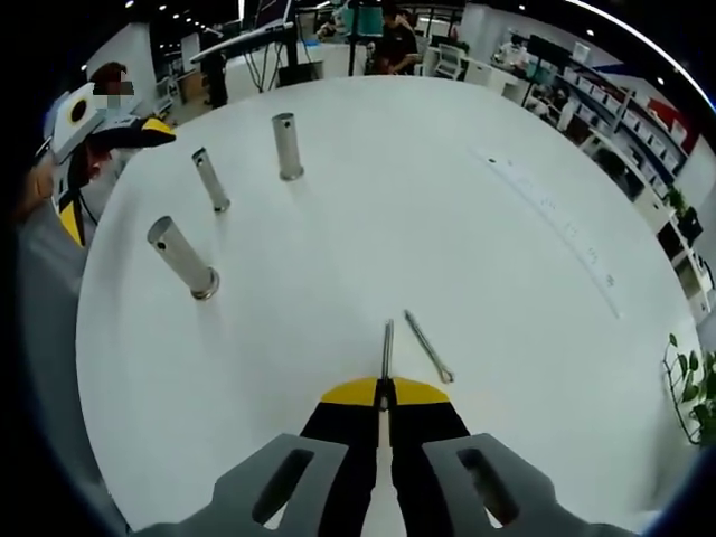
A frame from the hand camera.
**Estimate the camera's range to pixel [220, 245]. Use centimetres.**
16.5 cm

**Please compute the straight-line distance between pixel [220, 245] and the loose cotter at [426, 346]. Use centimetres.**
17.4 cm

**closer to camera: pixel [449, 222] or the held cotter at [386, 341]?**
The held cotter at [386, 341]

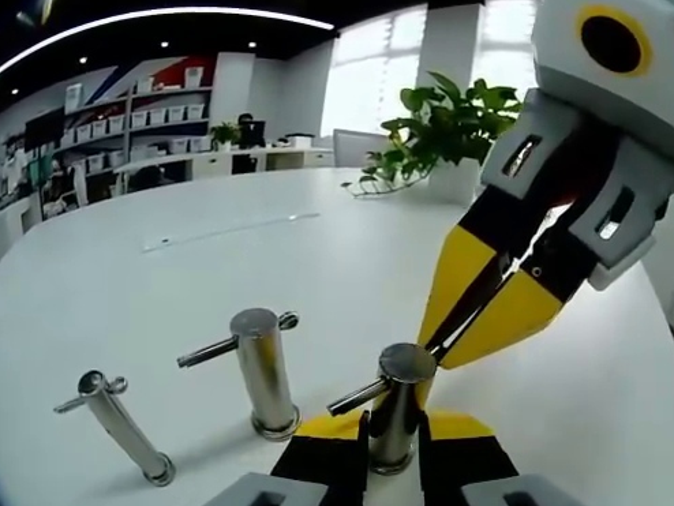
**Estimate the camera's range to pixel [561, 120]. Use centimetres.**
8.6 cm

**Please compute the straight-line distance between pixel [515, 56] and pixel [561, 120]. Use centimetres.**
284.2 cm

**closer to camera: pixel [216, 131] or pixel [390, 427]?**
Pixel [390, 427]

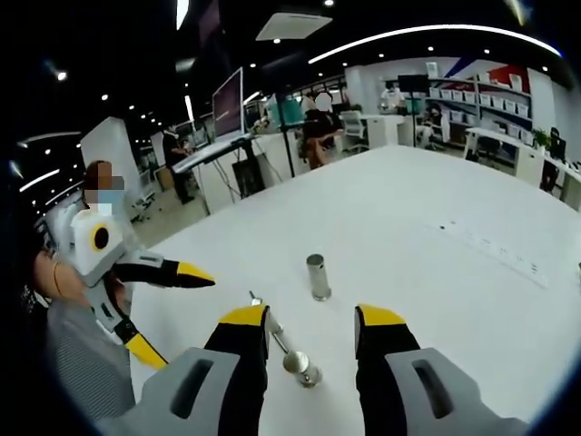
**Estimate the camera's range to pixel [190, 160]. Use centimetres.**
52.2 cm

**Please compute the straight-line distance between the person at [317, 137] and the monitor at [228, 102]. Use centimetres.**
166.1 cm

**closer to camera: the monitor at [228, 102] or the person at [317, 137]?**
The monitor

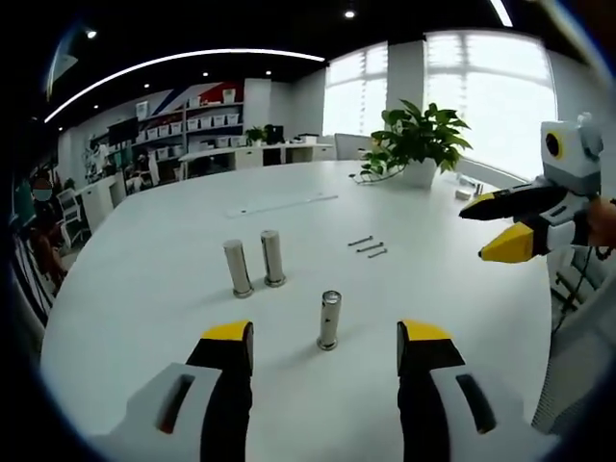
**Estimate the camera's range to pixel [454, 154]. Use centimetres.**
65.8 cm

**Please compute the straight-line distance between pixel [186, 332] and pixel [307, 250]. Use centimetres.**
20.5 cm

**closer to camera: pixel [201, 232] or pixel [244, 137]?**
Pixel [201, 232]

